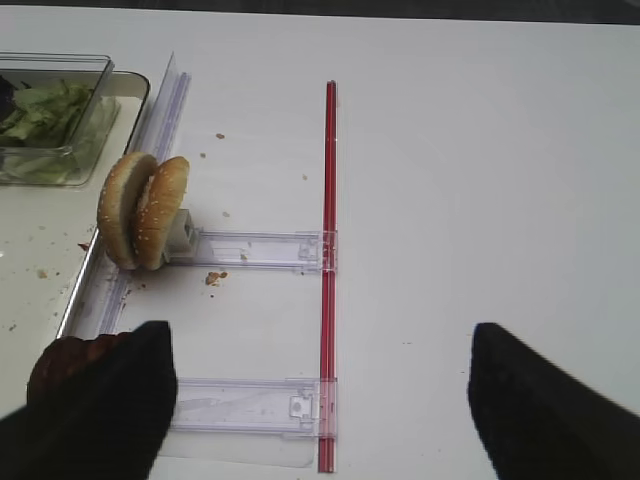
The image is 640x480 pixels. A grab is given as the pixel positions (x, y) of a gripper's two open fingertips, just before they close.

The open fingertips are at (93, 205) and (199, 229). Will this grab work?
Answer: Yes

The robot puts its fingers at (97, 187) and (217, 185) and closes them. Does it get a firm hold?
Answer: Yes

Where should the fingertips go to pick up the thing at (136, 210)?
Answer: [[88, 234], [200, 172]]

